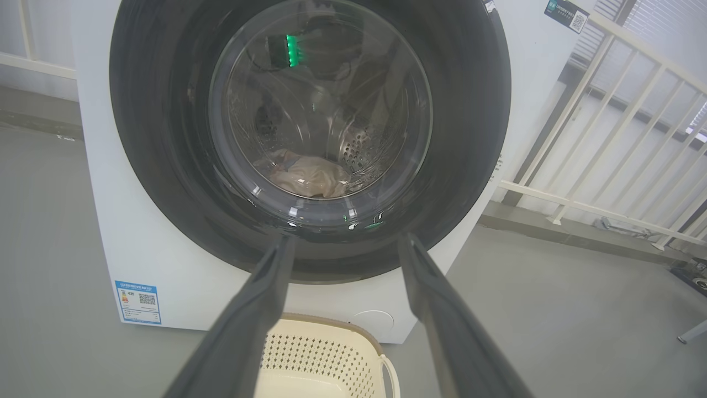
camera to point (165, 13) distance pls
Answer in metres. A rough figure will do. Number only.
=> 0.24
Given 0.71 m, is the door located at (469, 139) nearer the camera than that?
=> yes
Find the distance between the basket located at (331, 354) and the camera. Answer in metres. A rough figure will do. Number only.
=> 0.51
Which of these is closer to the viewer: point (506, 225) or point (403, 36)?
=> point (403, 36)
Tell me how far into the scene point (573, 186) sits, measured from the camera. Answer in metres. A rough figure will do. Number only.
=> 1.55
